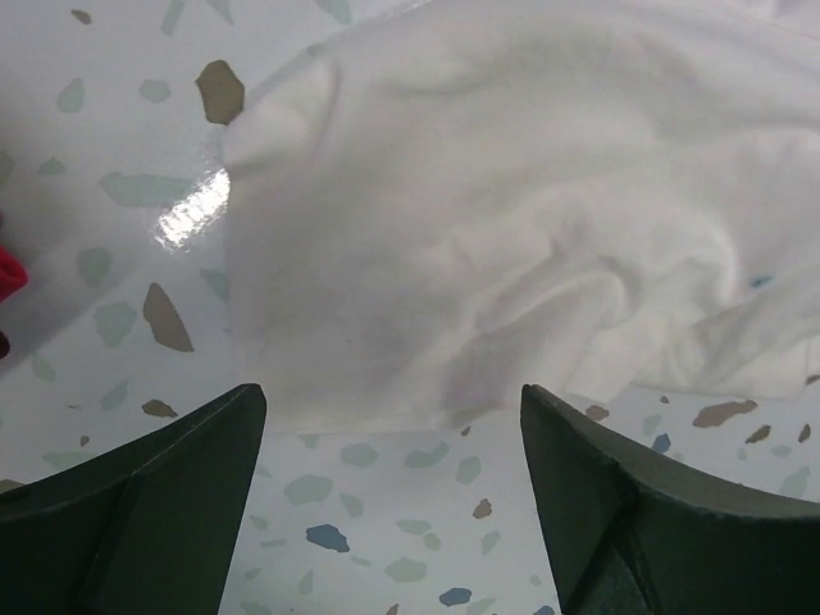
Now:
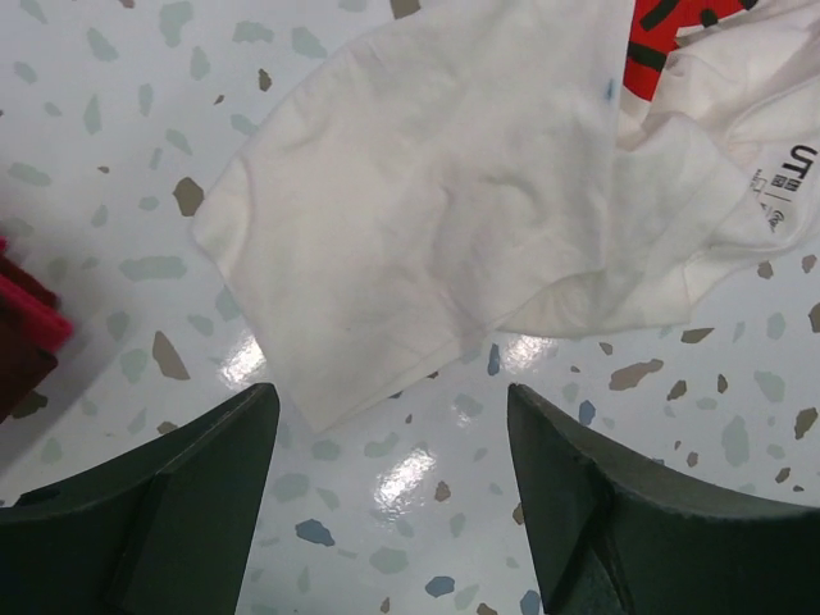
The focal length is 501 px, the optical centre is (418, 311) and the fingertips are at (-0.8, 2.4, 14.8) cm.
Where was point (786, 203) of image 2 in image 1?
out of view
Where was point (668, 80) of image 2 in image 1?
out of view
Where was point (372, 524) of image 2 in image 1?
[396, 534]
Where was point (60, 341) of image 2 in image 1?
[7, 294]
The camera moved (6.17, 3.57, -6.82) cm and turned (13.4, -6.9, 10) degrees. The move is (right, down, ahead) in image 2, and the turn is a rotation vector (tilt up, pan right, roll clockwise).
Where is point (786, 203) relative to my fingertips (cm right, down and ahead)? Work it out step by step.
Match in image 1: out of view, so can't triangulate
Depth by eye ≈ 24.6 cm
Right of the camera ≈ 18.3 cm
Down from the camera ≈ -5.4 cm
Offset = (right, down, depth) - fingertips = (18.3, -5.4, 24.6) - (-0.8, 2.4, 14.8) = (19.1, -7.8, 9.8) cm
Between the fingers? no
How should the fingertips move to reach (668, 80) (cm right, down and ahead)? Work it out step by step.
Match in image 1: out of view, so can't triangulate
Depth by eye ≈ 25.0 cm
Right of the camera ≈ 12.6 cm
Down from the camera ≈ -11.7 cm
Offset = (right, down, depth) - fingertips = (12.6, -11.7, 25.0) - (-0.8, 2.4, 14.8) = (13.4, -14.1, 10.2) cm
Between the fingers? no
